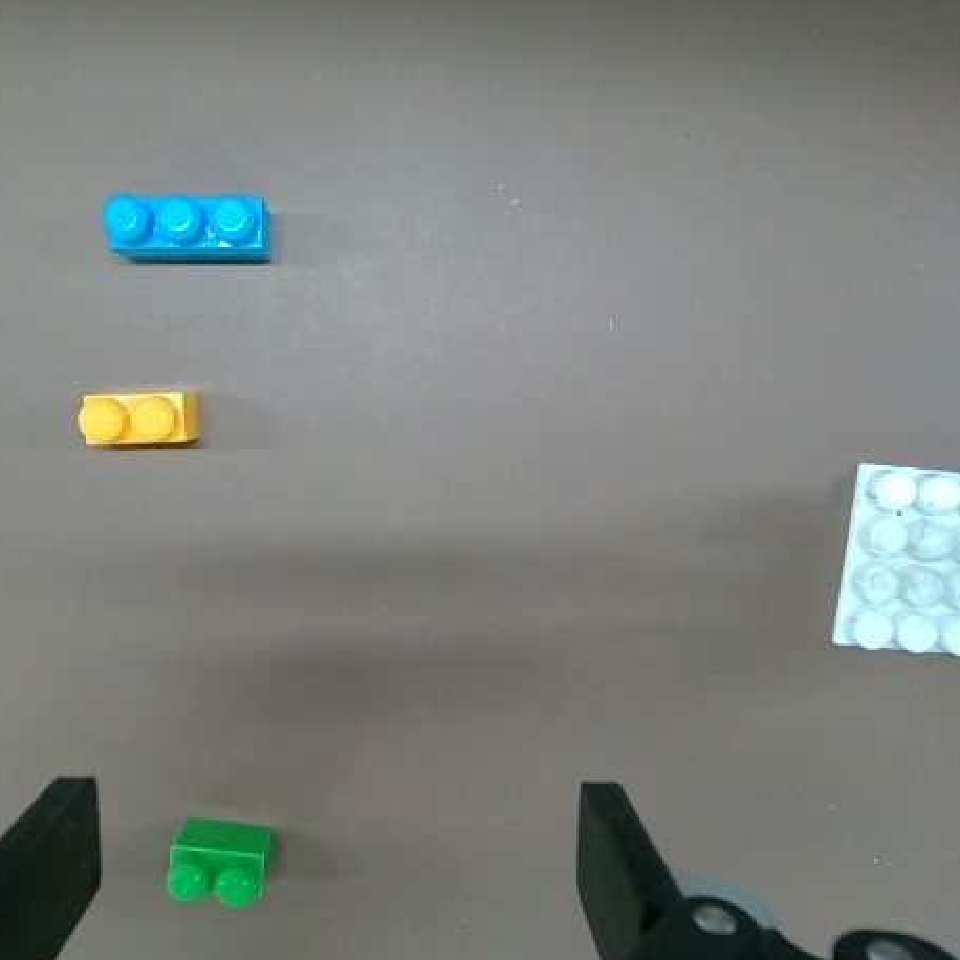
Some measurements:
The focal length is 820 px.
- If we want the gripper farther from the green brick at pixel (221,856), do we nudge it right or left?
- right
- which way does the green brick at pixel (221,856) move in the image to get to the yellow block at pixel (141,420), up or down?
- up
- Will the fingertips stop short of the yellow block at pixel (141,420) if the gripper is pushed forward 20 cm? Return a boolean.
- true
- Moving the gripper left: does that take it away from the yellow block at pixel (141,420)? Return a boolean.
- false
